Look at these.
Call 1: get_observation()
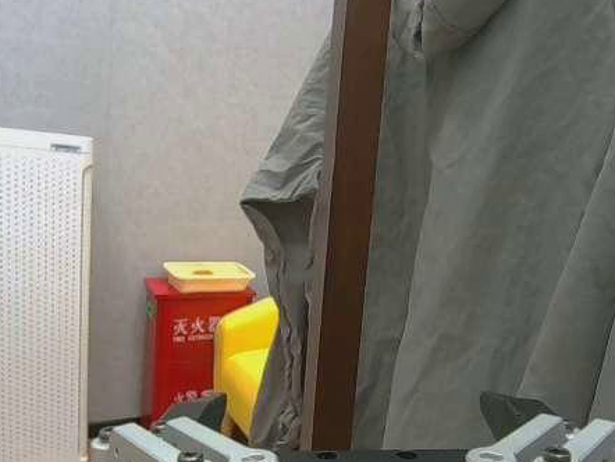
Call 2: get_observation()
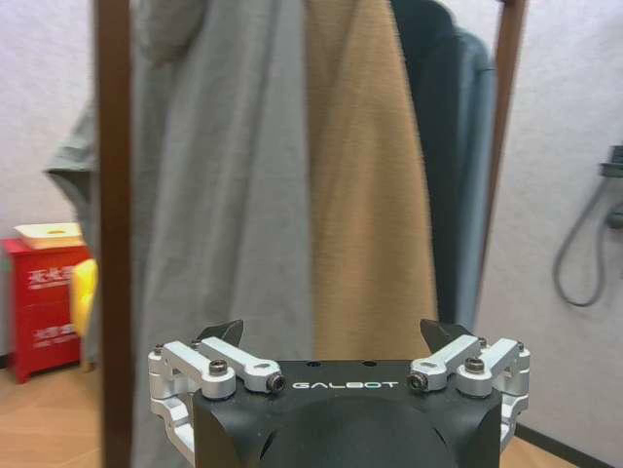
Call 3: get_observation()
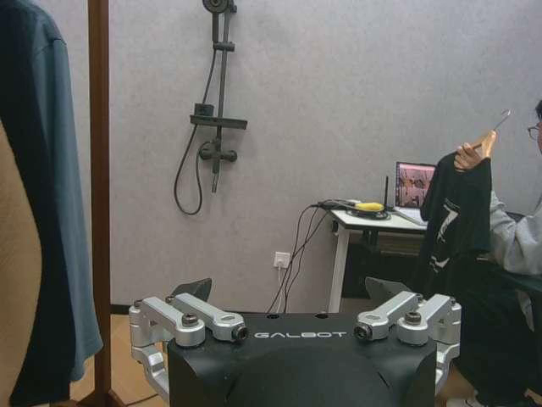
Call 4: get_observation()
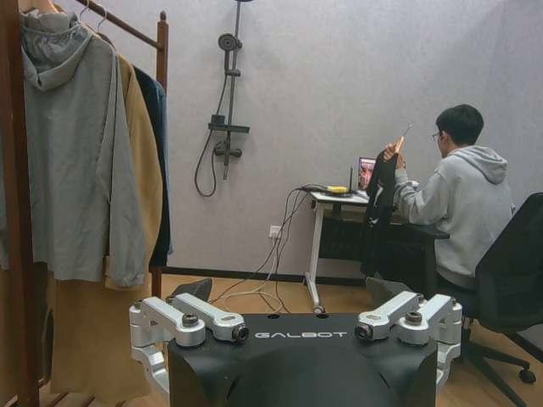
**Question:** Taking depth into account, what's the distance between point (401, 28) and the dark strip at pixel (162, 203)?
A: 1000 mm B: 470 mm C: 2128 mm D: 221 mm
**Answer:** C

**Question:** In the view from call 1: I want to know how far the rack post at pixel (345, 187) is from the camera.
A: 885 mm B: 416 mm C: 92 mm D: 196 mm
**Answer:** B

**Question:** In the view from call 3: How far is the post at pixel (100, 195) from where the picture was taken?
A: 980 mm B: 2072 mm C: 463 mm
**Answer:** A

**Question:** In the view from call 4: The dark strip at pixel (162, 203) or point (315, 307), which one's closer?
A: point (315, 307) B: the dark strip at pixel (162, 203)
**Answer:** B

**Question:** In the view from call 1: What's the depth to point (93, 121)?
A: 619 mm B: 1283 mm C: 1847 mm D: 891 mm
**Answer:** C

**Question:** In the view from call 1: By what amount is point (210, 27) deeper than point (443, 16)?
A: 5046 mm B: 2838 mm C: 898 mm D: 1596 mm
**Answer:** D

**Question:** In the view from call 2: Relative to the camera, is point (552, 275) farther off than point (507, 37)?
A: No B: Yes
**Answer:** B

